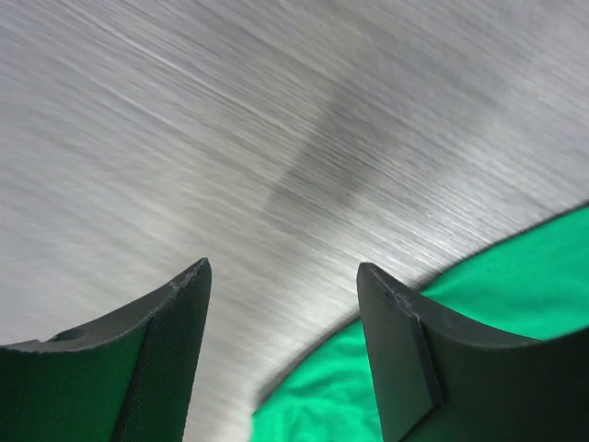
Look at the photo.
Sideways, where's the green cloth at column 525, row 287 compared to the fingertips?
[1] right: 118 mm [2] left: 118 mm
1
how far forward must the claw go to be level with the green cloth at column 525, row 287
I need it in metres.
0.007 m
